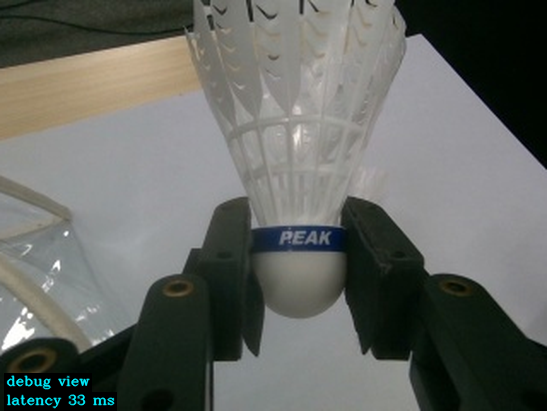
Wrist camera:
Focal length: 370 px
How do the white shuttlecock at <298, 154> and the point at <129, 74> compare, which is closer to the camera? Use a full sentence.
Of the white shuttlecock at <298, 154> and the point at <129, 74>, the one in front from the camera's view is the white shuttlecock at <298, 154>.

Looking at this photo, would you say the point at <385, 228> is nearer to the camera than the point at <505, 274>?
Yep

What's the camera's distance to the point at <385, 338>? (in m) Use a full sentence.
The depth of the point at <385, 338> is 0.08 m.

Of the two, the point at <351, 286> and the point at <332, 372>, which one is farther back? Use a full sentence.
Ranking the point at <351, 286> and the point at <332, 372> by depth, the farther comes out as the point at <332, 372>.

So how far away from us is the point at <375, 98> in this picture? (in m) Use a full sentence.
Looking through the camera, the point at <375, 98> is about 0.09 m away.

